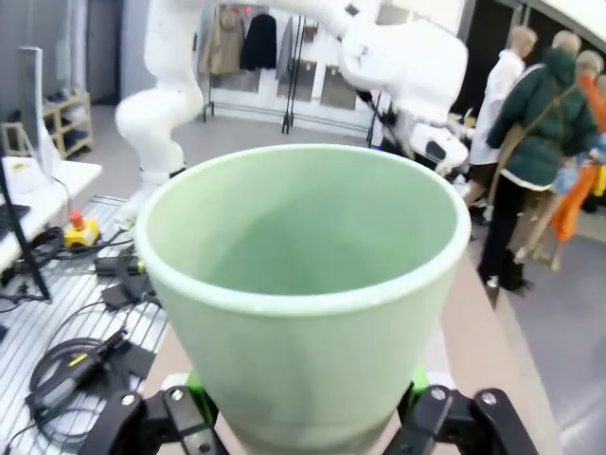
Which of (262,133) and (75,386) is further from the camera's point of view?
(262,133)

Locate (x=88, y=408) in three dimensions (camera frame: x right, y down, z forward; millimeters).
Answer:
(-383, 299, 463)

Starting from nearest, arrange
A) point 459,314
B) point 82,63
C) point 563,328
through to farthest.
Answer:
1. point 459,314
2. point 563,328
3. point 82,63

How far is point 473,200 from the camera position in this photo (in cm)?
221.5

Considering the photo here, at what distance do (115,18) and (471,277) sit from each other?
5.336 metres

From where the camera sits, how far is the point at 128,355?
556mm

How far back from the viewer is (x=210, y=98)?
3797 mm

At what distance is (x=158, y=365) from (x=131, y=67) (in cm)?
394.4

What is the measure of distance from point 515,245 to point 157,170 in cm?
217.9

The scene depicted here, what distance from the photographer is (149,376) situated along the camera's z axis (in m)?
0.409

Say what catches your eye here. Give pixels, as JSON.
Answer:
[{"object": "pale mint green cup", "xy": [304, 285]}]

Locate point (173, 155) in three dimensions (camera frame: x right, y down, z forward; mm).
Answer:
(-314, -191, 752)

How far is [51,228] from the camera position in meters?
0.744

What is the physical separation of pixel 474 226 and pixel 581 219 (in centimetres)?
220.1

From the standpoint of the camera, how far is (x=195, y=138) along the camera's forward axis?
3288mm

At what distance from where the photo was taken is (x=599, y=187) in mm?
1875

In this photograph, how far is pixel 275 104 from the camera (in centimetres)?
382.5

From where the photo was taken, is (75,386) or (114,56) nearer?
(75,386)
